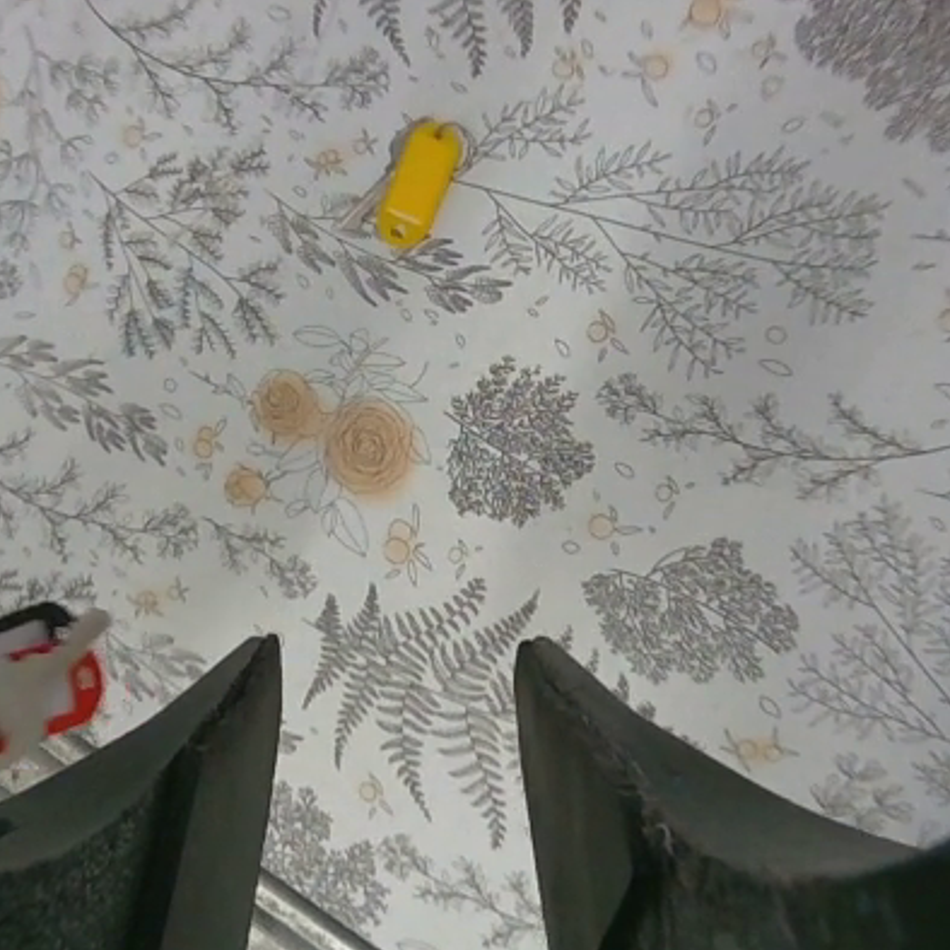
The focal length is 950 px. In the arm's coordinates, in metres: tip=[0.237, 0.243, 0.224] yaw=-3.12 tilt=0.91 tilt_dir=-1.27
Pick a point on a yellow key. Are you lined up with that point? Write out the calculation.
Yellow key: at (435, 143)
Where the gripper would land if lowered straight down: (602, 579)
Offset right in the picture ~ -0.061 m
Offset up in the picture ~ 0.167 m
Picture right, in the arm's axes = (cos(yaw), sin(yaw)) = (cos(-3.12), sin(-3.12)) = (-1.000, -0.022)
Picture up, in the arm's axes = (-sin(yaw), cos(yaw)) = (0.022, -1.000)
Move = offset right * picture right + offset up * picture up = -0.061 * (-1.000, -0.022) + 0.167 * (0.022, -1.000) = (0.065, -0.166) m
Goal = tip + move = (0.237, 0.243) + (0.065, -0.166) = (0.302, 0.077) m
Distance to move = sqrt(0.065**2 + (-0.166)**2) = 0.178 m
Lined up (within 0.02 m)? 0.178 >= 0.02, so no
